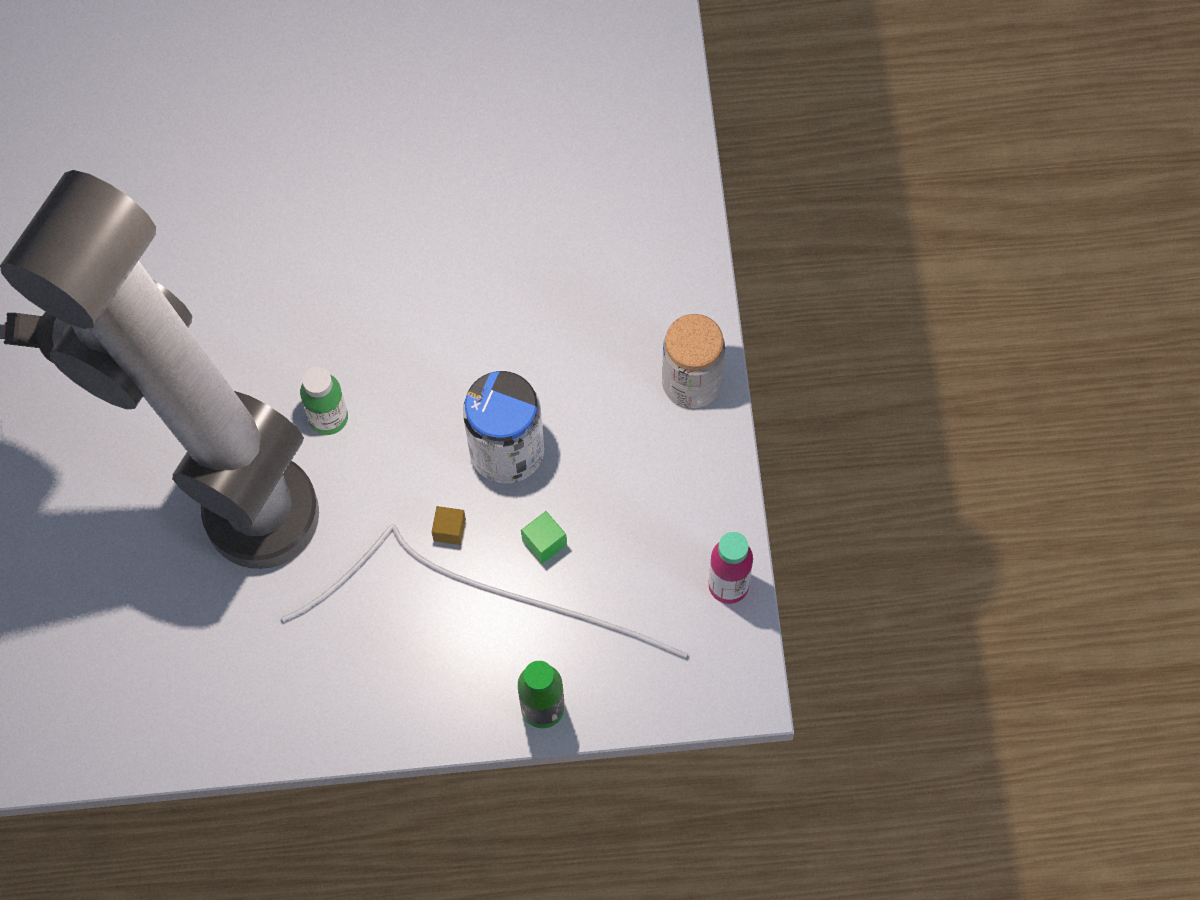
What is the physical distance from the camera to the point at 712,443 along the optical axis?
100.65 inches

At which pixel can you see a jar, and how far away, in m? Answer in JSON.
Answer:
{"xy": [693, 361], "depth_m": 2.467}

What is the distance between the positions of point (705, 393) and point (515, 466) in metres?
0.223

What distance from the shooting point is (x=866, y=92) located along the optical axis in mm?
3660

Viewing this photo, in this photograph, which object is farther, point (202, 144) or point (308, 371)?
point (202, 144)

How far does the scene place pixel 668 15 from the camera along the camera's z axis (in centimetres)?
275.9

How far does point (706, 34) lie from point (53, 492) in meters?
1.554

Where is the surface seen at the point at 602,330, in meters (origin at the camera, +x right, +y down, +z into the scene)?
(0.003, -0.133, 2.608)

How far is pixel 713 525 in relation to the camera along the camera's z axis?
2521mm

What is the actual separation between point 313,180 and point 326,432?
0.316 metres

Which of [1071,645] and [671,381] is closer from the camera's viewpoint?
[671,381]

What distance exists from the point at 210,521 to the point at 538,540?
35.0 centimetres

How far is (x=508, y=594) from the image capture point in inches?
97.98

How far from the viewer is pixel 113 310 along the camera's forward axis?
206.2 cm

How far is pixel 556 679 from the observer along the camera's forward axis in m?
2.359

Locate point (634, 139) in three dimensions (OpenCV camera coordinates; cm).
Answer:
(4.0, -35.7, 269.8)

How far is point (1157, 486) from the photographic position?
3.410 meters

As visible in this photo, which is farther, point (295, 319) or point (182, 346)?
point (295, 319)
